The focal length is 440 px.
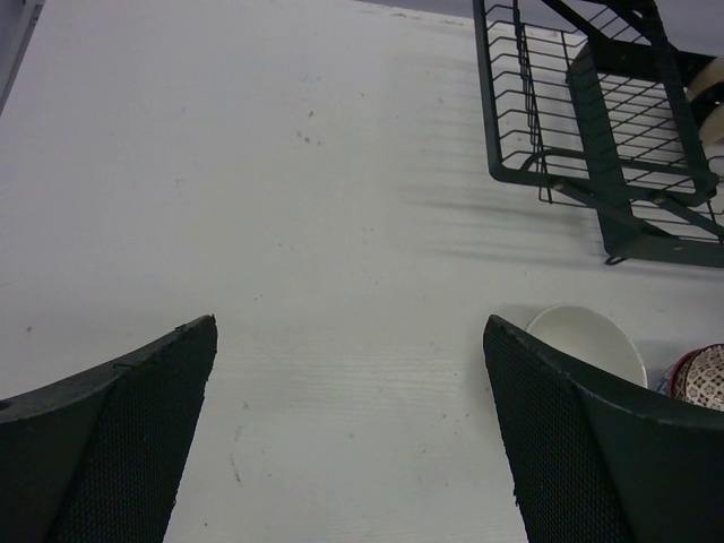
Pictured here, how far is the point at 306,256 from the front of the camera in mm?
435

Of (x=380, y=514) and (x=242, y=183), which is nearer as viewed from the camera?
(x=380, y=514)

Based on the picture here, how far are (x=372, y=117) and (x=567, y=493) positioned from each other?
488 millimetres

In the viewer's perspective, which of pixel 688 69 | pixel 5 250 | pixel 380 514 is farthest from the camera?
pixel 688 69

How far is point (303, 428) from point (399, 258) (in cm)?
18.8

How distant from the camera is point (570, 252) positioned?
49.0 centimetres

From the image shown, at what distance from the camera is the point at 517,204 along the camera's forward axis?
1.653 ft

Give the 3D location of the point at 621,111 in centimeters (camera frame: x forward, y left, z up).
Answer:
(56.3, -32.6, 21.1)

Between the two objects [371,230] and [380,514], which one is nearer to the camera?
[380,514]

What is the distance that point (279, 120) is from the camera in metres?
0.494

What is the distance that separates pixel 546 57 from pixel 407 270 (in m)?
0.386

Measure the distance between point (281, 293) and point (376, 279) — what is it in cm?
9.3

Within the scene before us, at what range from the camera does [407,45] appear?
1.884ft

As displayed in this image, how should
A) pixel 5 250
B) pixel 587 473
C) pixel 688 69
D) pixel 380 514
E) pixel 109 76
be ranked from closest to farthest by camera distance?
pixel 587 473, pixel 380 514, pixel 5 250, pixel 109 76, pixel 688 69

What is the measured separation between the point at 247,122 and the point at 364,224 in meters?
0.176

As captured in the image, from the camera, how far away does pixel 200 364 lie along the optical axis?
137 mm

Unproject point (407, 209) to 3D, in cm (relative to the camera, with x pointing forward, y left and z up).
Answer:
(47.5, -4.2, 7.0)

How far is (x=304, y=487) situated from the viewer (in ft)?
1.170

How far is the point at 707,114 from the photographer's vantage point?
532 mm

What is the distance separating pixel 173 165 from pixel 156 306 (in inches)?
5.98

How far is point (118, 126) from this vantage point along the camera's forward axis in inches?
18.04

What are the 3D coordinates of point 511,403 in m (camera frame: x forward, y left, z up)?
(0.120, -0.039, -0.035)
